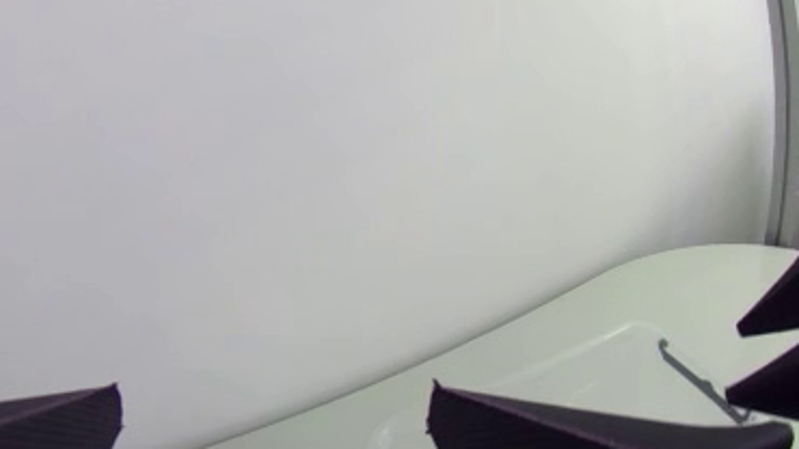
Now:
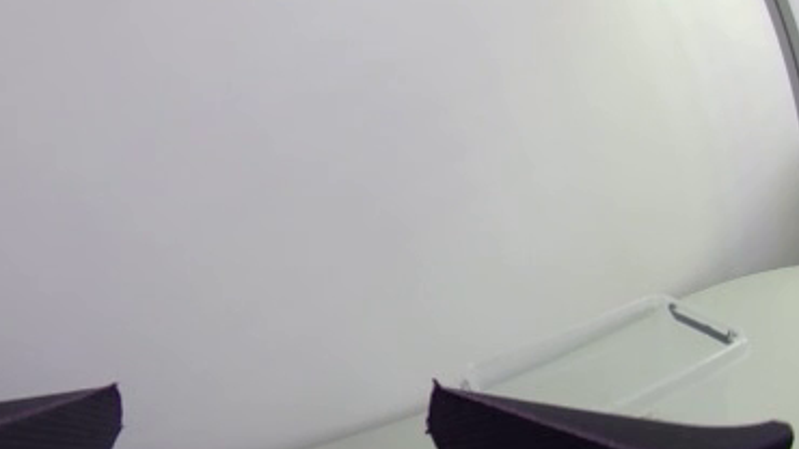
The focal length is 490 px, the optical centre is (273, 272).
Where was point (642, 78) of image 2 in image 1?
[605, 8]
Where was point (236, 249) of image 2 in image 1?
[49, 219]
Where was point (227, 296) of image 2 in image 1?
[44, 283]
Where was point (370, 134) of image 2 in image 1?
[240, 49]
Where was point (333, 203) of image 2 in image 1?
[183, 149]
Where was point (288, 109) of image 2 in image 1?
[120, 13]
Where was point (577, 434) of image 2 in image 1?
on the gripper
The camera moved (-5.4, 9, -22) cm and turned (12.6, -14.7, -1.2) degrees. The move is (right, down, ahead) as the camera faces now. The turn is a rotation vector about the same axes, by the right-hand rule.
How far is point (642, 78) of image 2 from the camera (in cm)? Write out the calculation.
Match in image 1: (605, 8)
Lens distortion: too large to triangulate
Depth by eye ≈ 71.1 cm
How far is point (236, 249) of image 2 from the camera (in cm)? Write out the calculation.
Match in image 1: (49, 219)
Lens distortion: too large to triangulate
Depth by eye ≈ 76.6 cm
